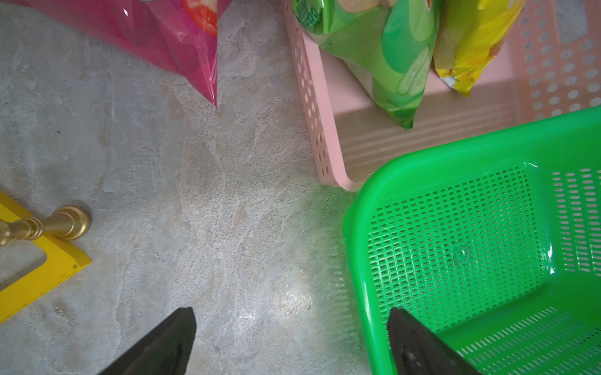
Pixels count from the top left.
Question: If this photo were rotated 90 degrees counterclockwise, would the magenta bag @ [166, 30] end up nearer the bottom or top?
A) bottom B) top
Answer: A

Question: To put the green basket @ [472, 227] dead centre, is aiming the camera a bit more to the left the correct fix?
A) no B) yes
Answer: A

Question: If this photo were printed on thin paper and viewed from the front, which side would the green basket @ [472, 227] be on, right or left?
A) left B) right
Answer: B

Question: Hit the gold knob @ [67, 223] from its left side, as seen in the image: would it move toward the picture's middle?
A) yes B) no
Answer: A

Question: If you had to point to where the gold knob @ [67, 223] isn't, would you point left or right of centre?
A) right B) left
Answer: A

